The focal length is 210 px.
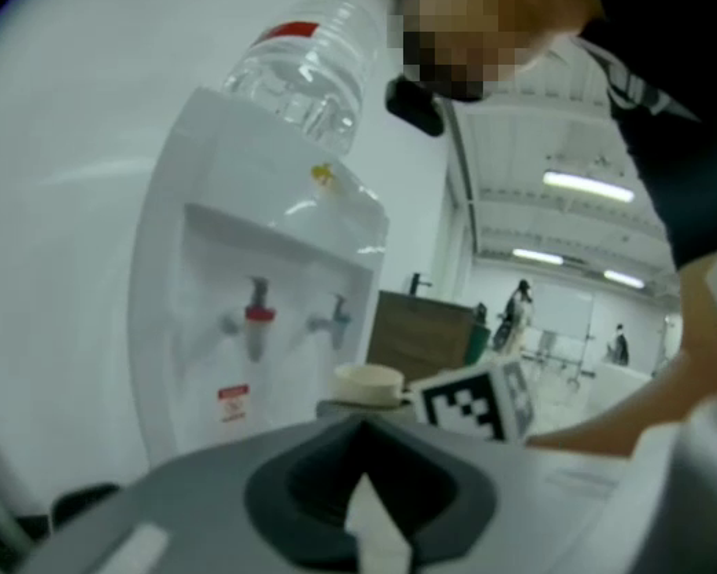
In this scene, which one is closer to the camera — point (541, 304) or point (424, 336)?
point (424, 336)

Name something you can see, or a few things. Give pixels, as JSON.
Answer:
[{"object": "clear water bottle", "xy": [314, 64]}]

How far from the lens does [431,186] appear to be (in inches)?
59.09

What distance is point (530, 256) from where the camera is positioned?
3.89 m

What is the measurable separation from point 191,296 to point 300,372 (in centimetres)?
16.7

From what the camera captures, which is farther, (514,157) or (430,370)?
(514,157)

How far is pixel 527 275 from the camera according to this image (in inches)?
155.83

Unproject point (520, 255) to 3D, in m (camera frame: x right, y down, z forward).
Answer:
(3.726, -0.821, 4.089)

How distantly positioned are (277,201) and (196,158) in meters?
0.07

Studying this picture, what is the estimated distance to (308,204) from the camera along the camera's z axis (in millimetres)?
196

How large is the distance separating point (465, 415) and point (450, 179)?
123.89 inches

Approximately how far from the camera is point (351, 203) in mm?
246

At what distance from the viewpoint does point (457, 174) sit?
2.42 m

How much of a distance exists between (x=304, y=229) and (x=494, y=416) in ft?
0.71

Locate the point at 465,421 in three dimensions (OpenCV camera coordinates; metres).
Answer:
(0.071, 0.087, 0.109)

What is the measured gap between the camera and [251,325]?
0.15 meters

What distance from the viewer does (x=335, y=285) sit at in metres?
0.29
